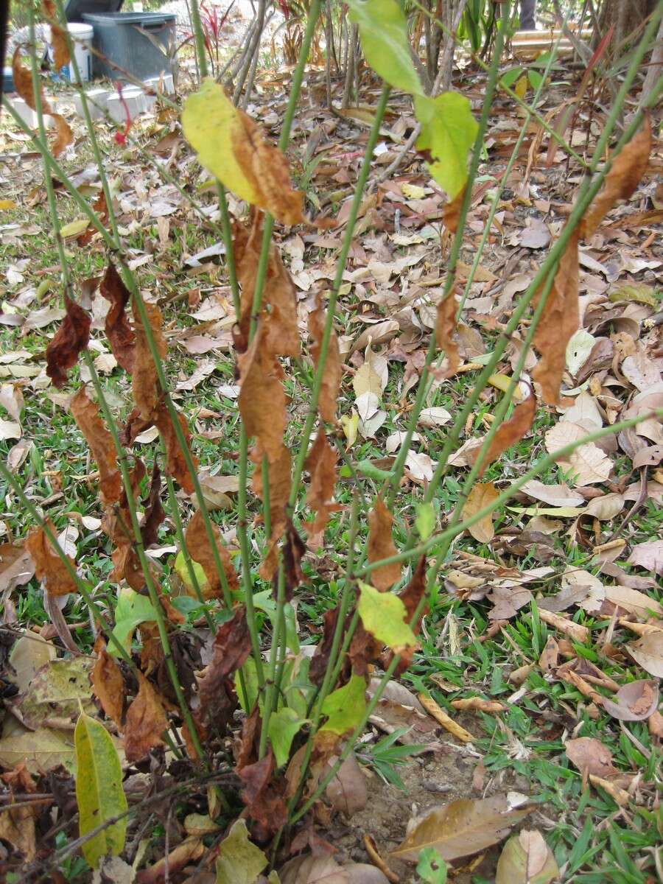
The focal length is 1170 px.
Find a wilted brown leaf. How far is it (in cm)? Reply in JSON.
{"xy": [557, 323], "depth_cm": 102.0}
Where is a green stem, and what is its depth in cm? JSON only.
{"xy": [335, 293], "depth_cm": 100.4}
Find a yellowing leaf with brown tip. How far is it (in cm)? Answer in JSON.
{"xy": [239, 154], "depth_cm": 88.6}
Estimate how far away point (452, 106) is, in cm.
92.2
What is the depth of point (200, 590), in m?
1.33
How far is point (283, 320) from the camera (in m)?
1.00
